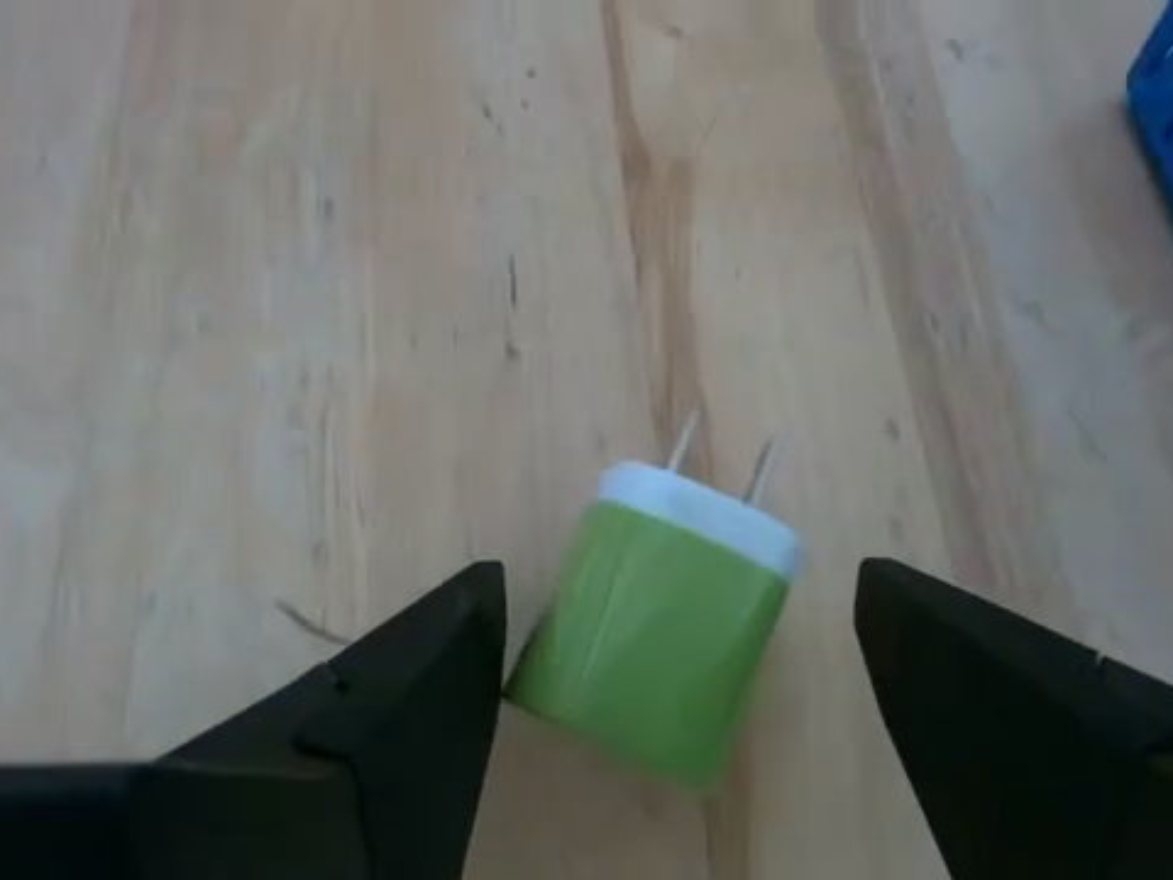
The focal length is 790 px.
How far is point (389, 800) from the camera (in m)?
0.066
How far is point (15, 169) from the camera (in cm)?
13.8
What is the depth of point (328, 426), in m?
0.128
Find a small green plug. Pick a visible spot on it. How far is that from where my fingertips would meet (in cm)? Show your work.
Where the fingertips would meet: pixel (678, 586), depth ~ 11.0 cm
Small green plug: pixel (653, 634), depth ~ 9.3 cm
Ahead = object depth - fingertip depth = 9.3 - 11.0 = -1.7 cm
Right of the fingertips ~ -0.4 cm
Down from the fingertips ~ 0.3 cm
Straight-line distance = sqrt(ahead**2 + right**2 + down**2) = sqrt((-1.7)**2 + (-0.4)**2 + 0.3**2) = 1.8 cm
